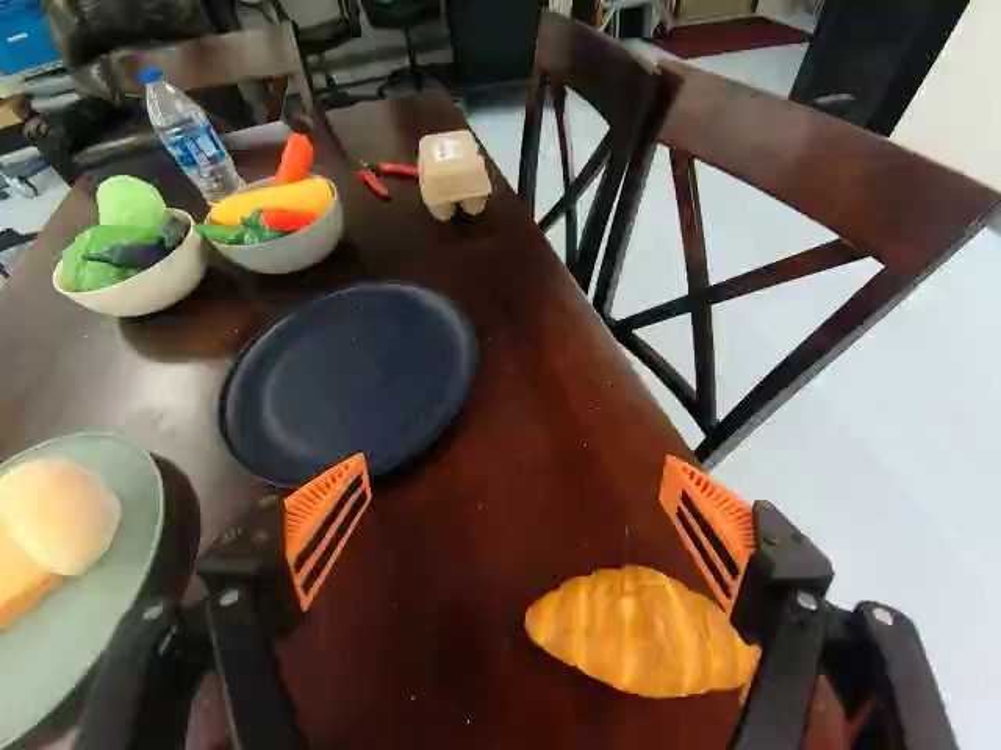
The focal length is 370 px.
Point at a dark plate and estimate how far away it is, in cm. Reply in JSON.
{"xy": [346, 380], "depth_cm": 37.6}
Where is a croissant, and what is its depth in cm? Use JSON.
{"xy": [638, 633], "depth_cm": 21.0}
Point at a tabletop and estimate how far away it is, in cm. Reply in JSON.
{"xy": [532, 467], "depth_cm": 31.6}
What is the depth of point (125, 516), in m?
0.300
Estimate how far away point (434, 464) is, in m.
0.323
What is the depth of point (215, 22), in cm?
225.6
